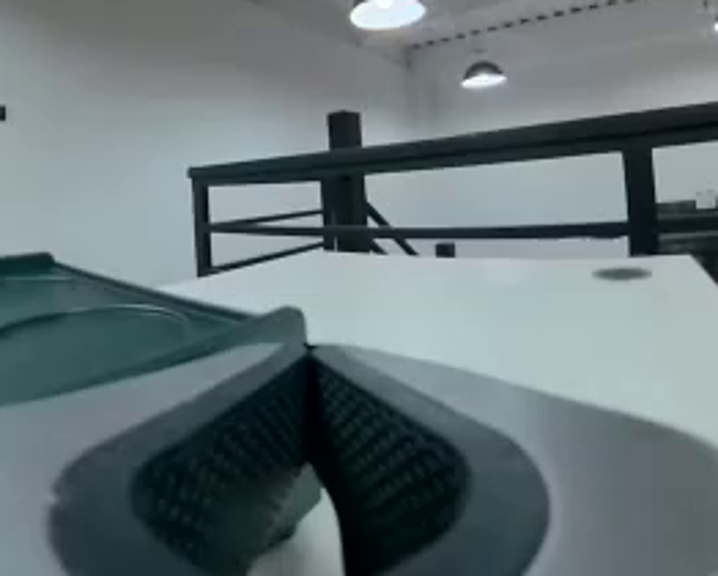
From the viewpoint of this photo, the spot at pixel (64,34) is 171.5 centimeters away.
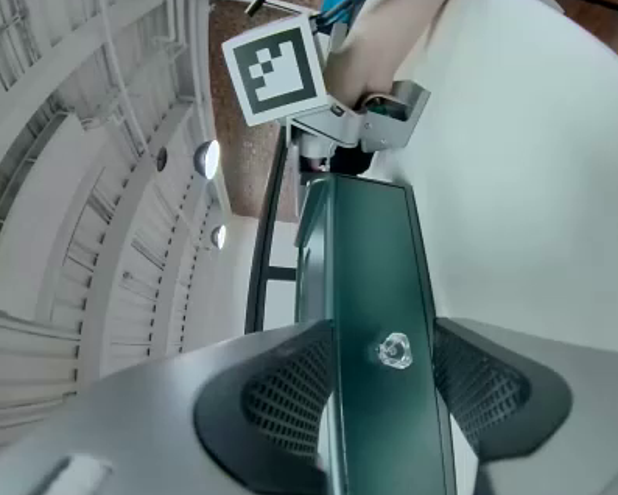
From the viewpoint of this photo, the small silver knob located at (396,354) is 12.0 centimeters away.
